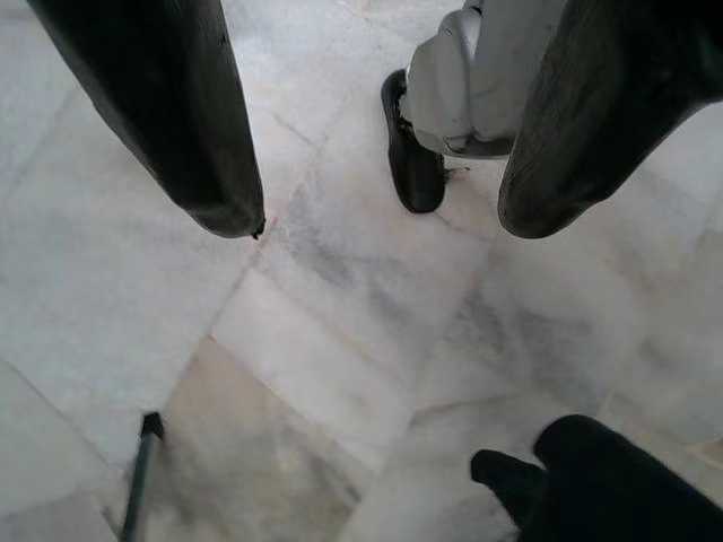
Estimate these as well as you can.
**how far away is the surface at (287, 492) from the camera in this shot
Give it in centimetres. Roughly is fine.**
63

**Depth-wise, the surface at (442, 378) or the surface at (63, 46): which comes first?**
surface at (63, 46)

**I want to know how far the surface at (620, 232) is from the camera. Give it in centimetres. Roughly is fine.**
64

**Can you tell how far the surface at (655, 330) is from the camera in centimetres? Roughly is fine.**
65

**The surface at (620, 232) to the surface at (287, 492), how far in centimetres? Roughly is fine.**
60

